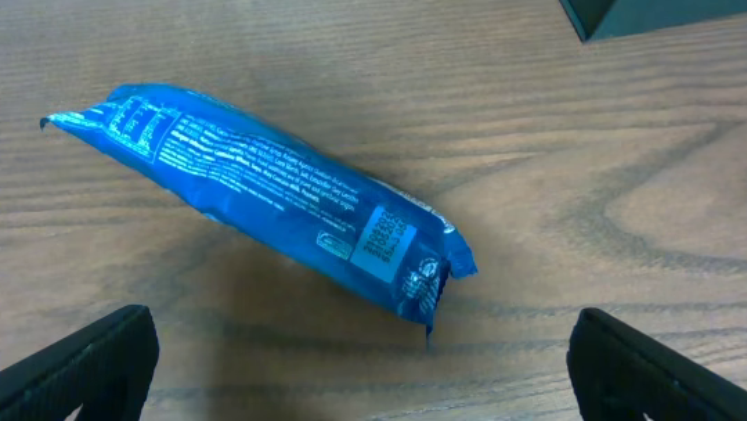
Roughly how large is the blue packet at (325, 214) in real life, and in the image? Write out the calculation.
Real size: about 15.4 cm
Opposite edges: (107, 101), (445, 277)
Size in pixels = sqrt((445 - 107)^2 + (277 - 101)^2) = 381 px
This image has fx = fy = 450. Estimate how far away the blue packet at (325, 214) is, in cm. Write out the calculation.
Distance from the camera = focal length * real size / size in pixels = 450 * 15.4 / 381 = 18.2 cm
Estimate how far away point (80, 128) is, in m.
0.184
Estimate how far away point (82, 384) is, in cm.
7.5
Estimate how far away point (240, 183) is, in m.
0.176
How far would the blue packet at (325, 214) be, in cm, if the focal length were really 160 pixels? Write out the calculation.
Distance from the camera = focal length * real size / size in pixels = 160 * 15.4 / 381 = 6.5 cm
